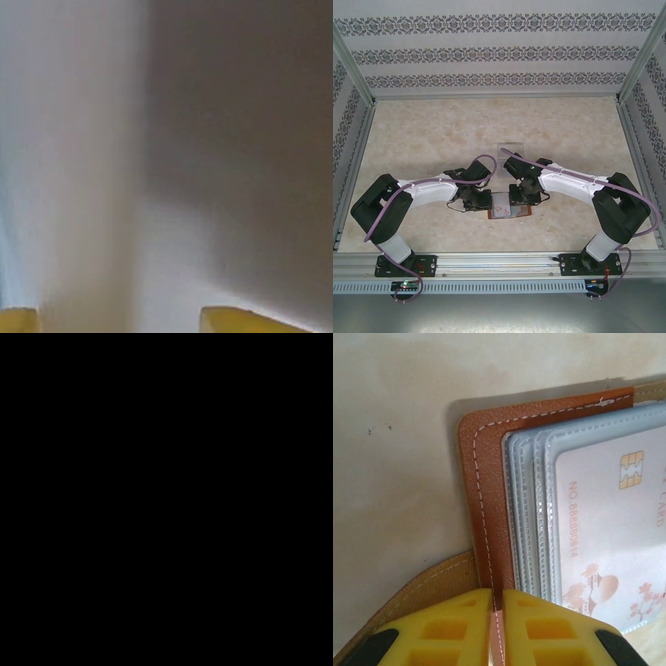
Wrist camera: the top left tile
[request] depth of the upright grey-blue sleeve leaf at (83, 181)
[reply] Approximately 11.4 cm
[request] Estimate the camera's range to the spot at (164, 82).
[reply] Approximately 10.5 cm
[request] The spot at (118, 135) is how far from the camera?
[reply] Approximately 11.0 cm
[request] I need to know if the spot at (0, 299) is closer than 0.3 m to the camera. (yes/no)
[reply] Yes
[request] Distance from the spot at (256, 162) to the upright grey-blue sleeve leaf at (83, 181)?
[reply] Approximately 2.9 cm
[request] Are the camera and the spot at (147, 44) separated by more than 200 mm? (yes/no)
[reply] No
